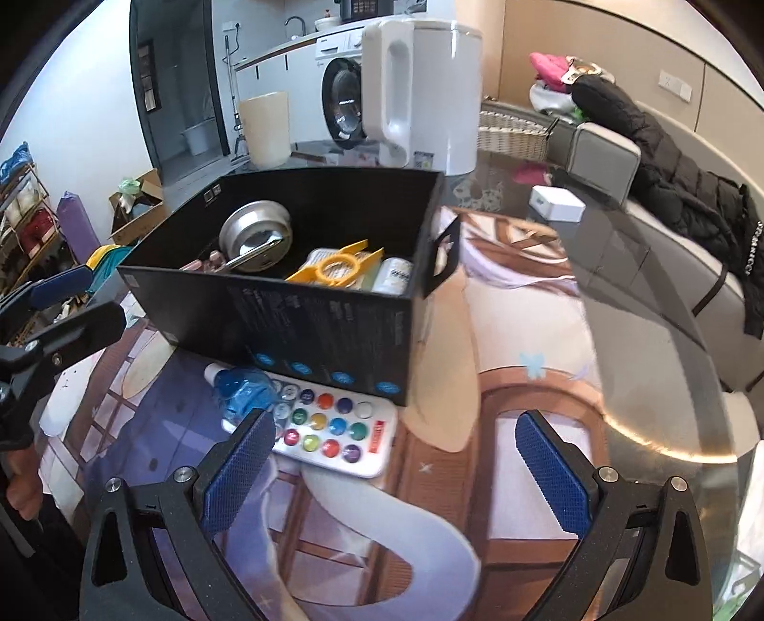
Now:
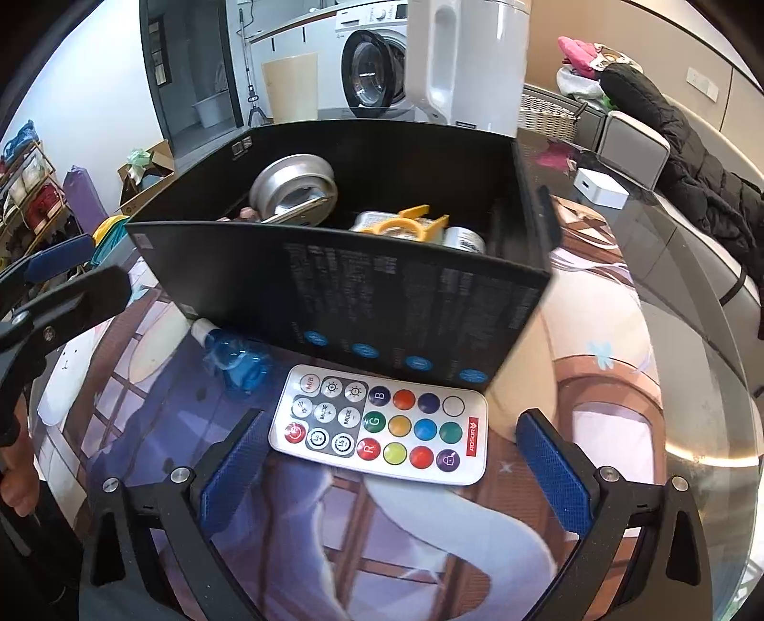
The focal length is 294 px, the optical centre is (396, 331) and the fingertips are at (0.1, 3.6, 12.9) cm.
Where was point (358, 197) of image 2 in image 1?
[310, 235]
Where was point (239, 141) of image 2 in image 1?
[210, 189]
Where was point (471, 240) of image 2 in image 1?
[402, 269]
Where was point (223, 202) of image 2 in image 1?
[196, 245]
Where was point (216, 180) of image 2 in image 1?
[191, 225]
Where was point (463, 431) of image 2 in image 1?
[369, 431]
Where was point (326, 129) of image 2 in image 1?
[282, 177]
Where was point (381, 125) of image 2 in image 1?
[327, 172]
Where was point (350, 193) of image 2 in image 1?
[304, 232]
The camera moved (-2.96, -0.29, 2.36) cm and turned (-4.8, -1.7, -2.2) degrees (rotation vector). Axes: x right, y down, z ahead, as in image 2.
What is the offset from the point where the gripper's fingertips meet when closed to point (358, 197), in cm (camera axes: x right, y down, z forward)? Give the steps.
In image 1: (310, 235)
Lens distortion: too large to triangulate
Estimated depth ≈ 18.1 cm
Right of the camera ≈ -2.5 cm
Down from the camera ≈ -9.0 cm
From the fingertips = (right, down, depth) - fingertips = (-2.5, -9.0, 18.1) - (0.1, 3.6, 12.9) = (-2.6, -12.6, 5.2) cm
Between the fingers? no
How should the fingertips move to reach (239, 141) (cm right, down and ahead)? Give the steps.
In image 1: (210, 189)
Lens distortion: too large to triangulate
Estimated depth ≈ 14.0 cm
Right of the camera ≈ -10.1 cm
Down from the camera ≈ -12.2 cm
From the fingertips = (right, down, depth) - fingertips = (-10.1, -12.2, 14.0) - (0.1, 3.6, 12.9) = (-10.2, -15.8, 1.1) cm
Between the fingers? no
